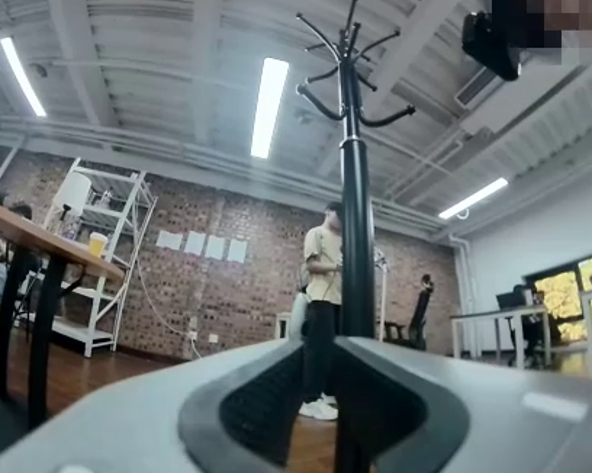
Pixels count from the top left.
Q: What is the depth value of the surface at column 306, row 189 in meters?
A: 2.93 m.
Q: Let me check the distance from the surface at column 306, row 189 to the surface at column 221, row 166. I need it in meters.
A: 1.18 m.
Q: Distance of the surface at column 417, row 228 relative to the surface at column 237, row 211 in meters?
A: 3.17 m.
